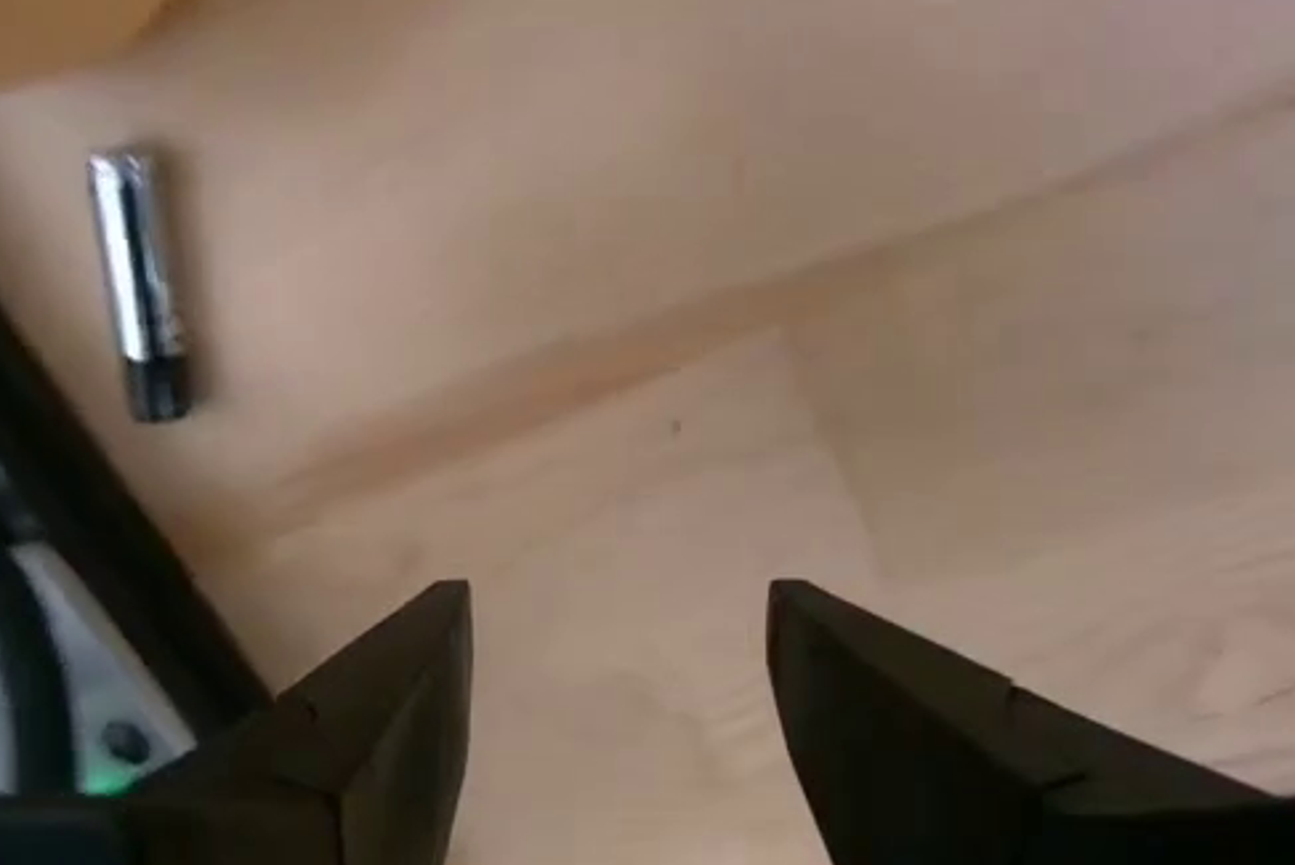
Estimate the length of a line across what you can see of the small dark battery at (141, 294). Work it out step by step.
Real size ~ 4.2 cm
Endpoints: (118, 149), (161, 417)
Size in the image = sqrt((161 - 118)**2 + (417 - 149)**2) = 271 px
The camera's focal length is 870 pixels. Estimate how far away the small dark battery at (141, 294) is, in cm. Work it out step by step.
Distance = focal length * real size / size in the image = 870 * 4.2 / 271 = 13.5 cm
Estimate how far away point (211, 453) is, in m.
0.151
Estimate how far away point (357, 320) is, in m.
0.134
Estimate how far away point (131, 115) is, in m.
0.128
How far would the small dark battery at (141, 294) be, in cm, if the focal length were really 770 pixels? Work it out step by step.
Distance = focal length * real size / size in the image = 770 * 4.2 / 271 = 11.9 cm
